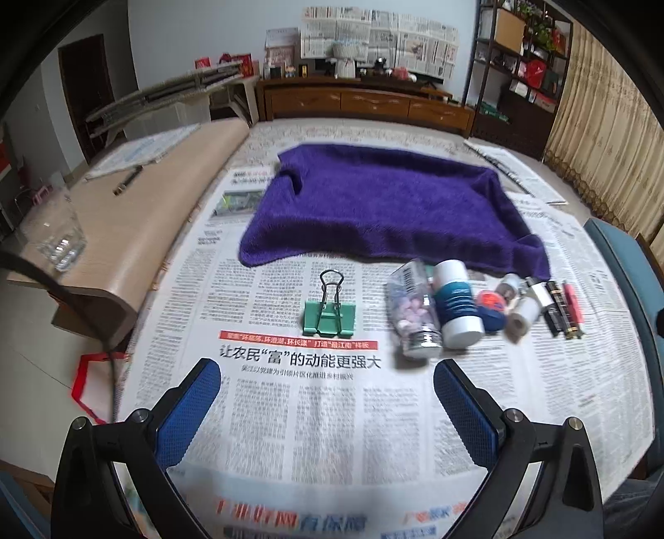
viewer distance to pixel x=528, y=257 (cm) = 23.0
distance the dark pen at pixel x=127, y=181 to the beige low bench at pixel x=136, y=224 (cm) = 14.7
the green binder clip at pixel x=329, y=316 camera range (cm) = 20.1
greater camera distance (pixel x=310, y=384, the beige low bench at pixel x=136, y=224) = beige low bench at pixel x=136, y=224
deeper of the dark pen at pixel x=127, y=181 and pixel x=462, y=115 = pixel x=462, y=115
pixel x=303, y=95 range from camera (cm) = 157.2
nearer item, pixel x=140, y=345 vs pixel x=262, y=111 = pixel x=140, y=345
d(pixel x=528, y=257, the green binder clip at pixel x=329, y=316) (cm) = 24.4
